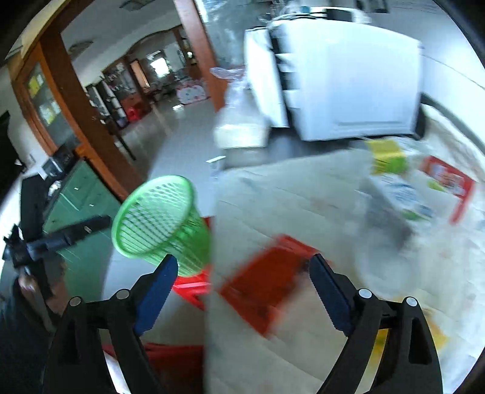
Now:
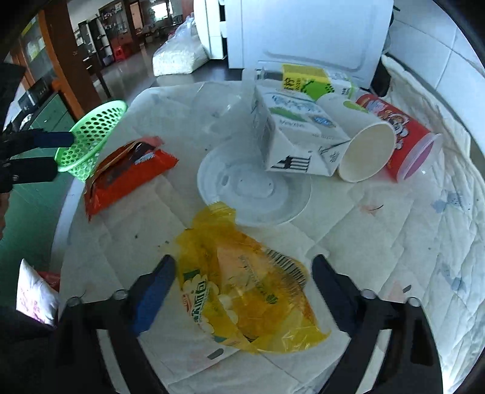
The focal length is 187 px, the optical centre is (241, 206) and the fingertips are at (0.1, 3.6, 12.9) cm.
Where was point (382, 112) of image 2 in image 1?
[445, 176]
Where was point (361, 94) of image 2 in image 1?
[423, 157]
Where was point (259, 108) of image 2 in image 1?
[383, 205]
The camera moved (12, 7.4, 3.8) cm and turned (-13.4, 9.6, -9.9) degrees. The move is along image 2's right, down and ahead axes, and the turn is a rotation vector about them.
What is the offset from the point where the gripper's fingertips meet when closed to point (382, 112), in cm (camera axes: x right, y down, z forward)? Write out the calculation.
Same point in image 1: (445, 176)
Lens distortion: too large to triangulate
Estimated depth ≈ 14.9 cm
Right of the camera ≈ 16.3 cm
Down from the camera ≈ -11.0 cm
Offset = (right, down, depth) − fingertips = (16.3, -11.0, 14.9) − (0.1, 3.6, 12.9) = (16.2, -14.6, 2.0) cm
Between the fingers? no
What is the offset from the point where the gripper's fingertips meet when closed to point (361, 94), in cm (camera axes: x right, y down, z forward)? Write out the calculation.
Same point in image 1: (423, 157)
Lens distortion: too large to triangulate
Estimated depth ≈ 17.9 cm
Right of the camera ≈ 16.2 cm
Down from the camera ≈ -15.3 cm
Offset = (right, down, depth) − fingertips = (16.2, -15.3, 17.9) − (0.1, 3.6, 12.9) = (16.1, -18.9, 5.0) cm
Between the fingers? no
